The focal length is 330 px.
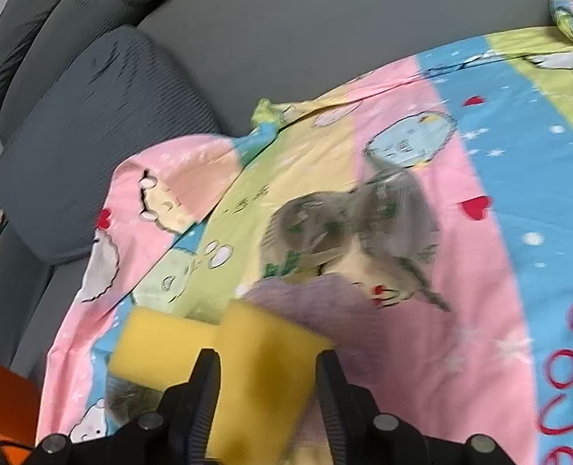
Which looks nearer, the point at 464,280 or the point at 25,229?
the point at 464,280

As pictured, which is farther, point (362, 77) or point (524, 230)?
point (362, 77)

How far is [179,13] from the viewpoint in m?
0.483

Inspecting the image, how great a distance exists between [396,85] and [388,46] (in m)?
0.090

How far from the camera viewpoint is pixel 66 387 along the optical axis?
1.153 feet

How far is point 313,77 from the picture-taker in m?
0.517

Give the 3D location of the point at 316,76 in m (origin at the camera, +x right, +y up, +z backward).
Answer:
(0.053, 0.267, -0.516)

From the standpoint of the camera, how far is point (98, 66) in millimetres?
409

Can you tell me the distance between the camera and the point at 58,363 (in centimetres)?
35.6

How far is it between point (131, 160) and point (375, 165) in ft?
1.146

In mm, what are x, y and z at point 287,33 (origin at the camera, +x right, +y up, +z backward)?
(5, 334, -478)

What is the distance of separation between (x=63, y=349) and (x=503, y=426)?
19.80 inches

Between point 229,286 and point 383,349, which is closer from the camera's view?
point 383,349

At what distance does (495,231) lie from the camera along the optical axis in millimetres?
203

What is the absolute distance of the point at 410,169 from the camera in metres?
0.295

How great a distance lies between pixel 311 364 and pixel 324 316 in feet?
0.175

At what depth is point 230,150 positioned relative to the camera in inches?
19.40

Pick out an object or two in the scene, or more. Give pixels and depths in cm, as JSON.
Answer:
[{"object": "cloth", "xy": [510, 248], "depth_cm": 18.7}]
